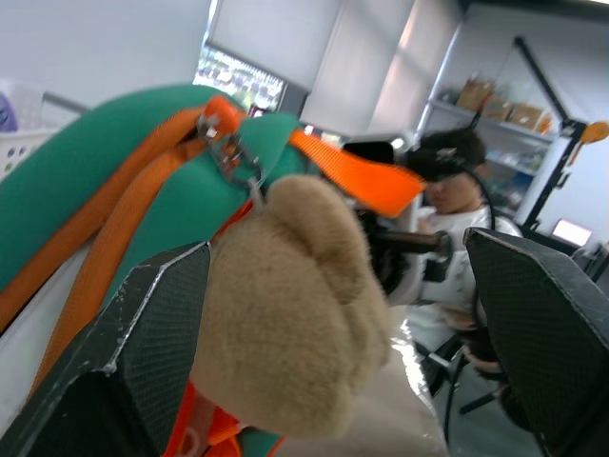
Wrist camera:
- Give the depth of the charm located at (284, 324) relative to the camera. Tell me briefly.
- 10.1 centimeters.
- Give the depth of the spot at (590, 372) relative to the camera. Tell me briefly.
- 6.1 centimeters.
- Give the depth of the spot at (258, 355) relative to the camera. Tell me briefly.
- 9.9 centimeters.
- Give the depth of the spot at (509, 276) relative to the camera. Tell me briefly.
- 8.3 centimeters.
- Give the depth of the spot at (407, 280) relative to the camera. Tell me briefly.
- 22.3 centimeters.
